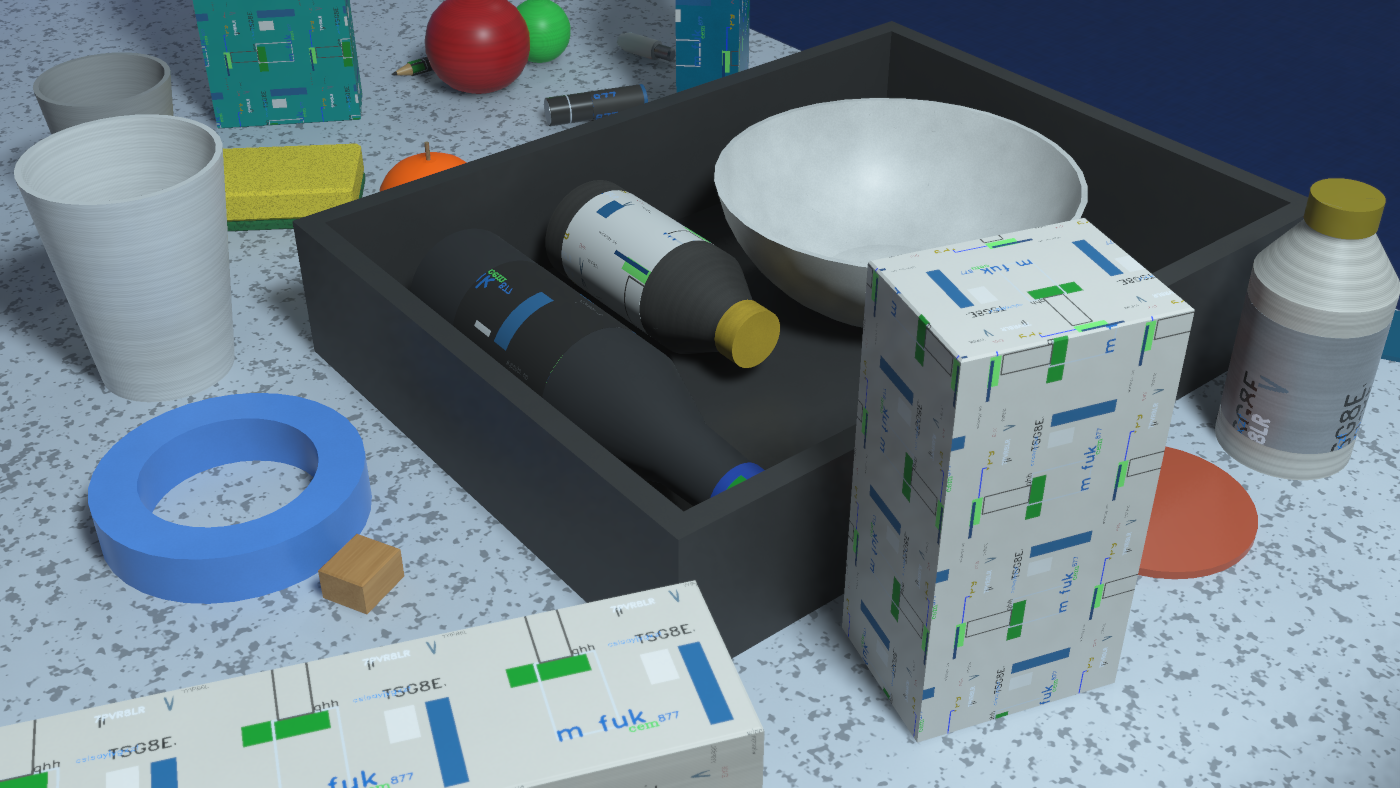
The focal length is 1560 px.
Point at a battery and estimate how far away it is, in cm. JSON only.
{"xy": [592, 104], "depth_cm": 100.0}
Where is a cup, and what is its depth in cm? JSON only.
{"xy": [139, 248], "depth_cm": 69.8}
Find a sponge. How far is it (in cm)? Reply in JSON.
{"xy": [288, 183], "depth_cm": 88.9}
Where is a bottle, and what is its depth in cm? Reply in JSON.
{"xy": [658, 275], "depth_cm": 75.5}
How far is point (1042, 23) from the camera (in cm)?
272.5
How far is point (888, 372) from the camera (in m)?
0.53
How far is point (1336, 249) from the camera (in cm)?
65.5
